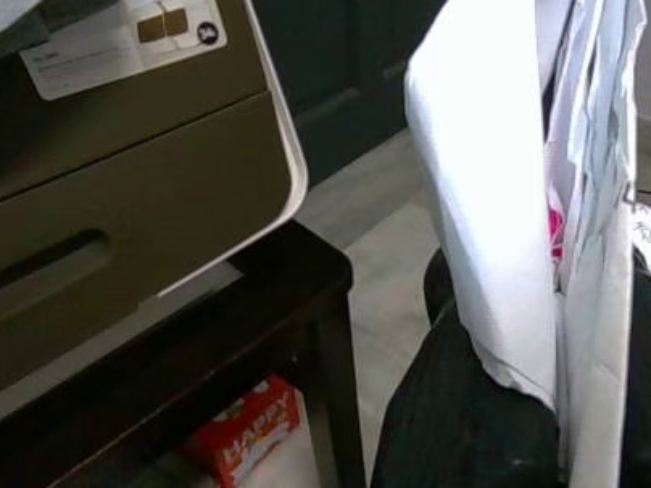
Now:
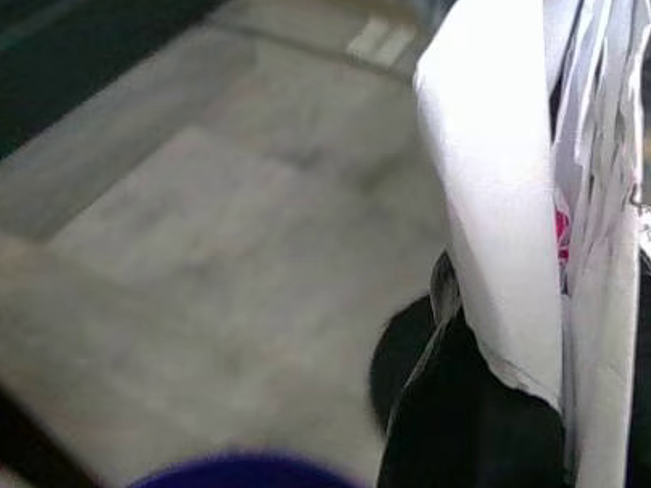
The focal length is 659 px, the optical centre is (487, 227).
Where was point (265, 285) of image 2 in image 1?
hidden
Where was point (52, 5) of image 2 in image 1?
[327, 101]
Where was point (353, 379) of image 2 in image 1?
hidden
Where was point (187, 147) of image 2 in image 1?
[409, 220]
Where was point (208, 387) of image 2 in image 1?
hidden
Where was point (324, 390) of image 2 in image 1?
hidden
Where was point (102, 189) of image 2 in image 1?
[343, 247]
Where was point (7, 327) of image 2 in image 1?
hidden
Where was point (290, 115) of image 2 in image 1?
hidden
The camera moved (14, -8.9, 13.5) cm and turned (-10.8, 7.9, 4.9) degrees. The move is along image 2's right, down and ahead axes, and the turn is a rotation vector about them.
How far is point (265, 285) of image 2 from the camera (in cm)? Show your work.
Same point in image 1: hidden, so can't triangulate
Depth by eye ≈ 86.2 cm
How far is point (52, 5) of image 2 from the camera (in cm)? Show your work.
Same point in image 1: (327, 101)
Lens distortion: small
With the camera's turn undone = (327, 101) rotated by (10.8, -7.9, -4.9) degrees = (197, -24)
Shift in x = 197 − 52 = 145 px
Pixels from centre = 197 − 487 = -290 px
Depth = (focal length × move right − pixels from centre × move ahead) / shift = (659 × 14 − (-290) × 13.5) / 145 = (9226 − (-3915)) / 145 = 13141 / 145 = 90.6 cm
